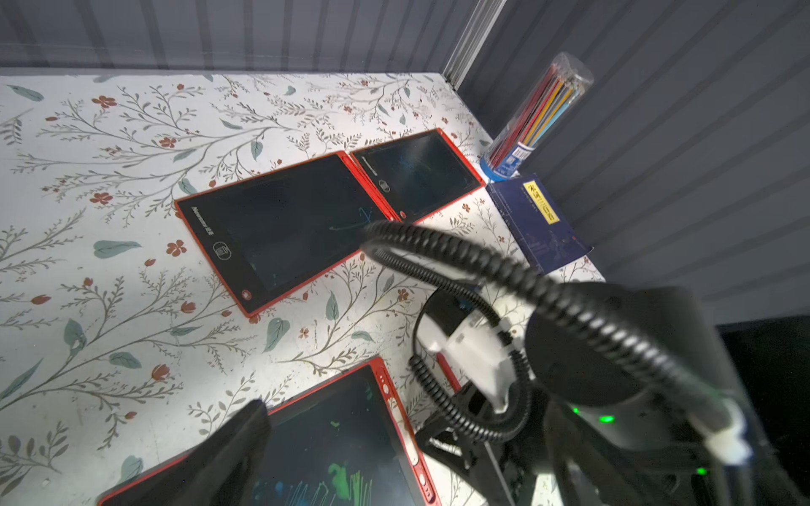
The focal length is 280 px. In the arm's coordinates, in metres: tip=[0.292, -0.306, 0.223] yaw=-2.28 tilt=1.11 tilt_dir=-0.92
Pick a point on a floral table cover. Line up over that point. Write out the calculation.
Floral table cover: pixel (136, 357)
Spot straight below the gripper: (316, 440)
Error right in the image ≈ -0.151 m
Error up in the image ≈ 0.051 m
Image right, in the arm's axes = (cos(yaw), sin(yaw)) = (cos(-2.28), sin(-2.28)) = (-0.651, -0.759)
Image up, in the arm's axes = (-sin(yaw), cos(yaw)) = (0.759, -0.651)
Move = error right · image right + error up · image up = -0.151 · (-0.651, -0.759) + 0.051 · (0.759, -0.651) = (0.137, 0.081) m
Goal = tip + move = (0.292, -0.306) + (0.137, 0.081) = (0.429, -0.225) m
Length of the move = √(0.137² + 0.081²) = 0.159 m
Lined up already (within 0.02 m)? 0.159 ≥ 0.02, so no
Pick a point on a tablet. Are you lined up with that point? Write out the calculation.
Tablet: pixel (276, 227)
Spot straight below the gripper: (316, 440)
Error right in the image ≈ -0.078 m
Error up in the image ≈ 0.192 m
Image right, in the arm's axes = (cos(yaw), sin(yaw)) = (cos(-2.28), sin(-2.28)) = (-0.651, -0.759)
Image up, in the arm's axes = (-sin(yaw), cos(yaw)) = (0.759, -0.651)
Move = error right · image right + error up · image up = -0.078 · (-0.651, -0.759) + 0.192 · (0.759, -0.651) = (0.197, -0.066) m
Goal = tip + move = (0.292, -0.306) + (0.197, -0.066) = (0.489, -0.372) m
Length of the move = √(0.197² + (-0.066)²) = 0.208 m
Lined up (within 0.02 m)? 0.208 ≥ 0.02, so no
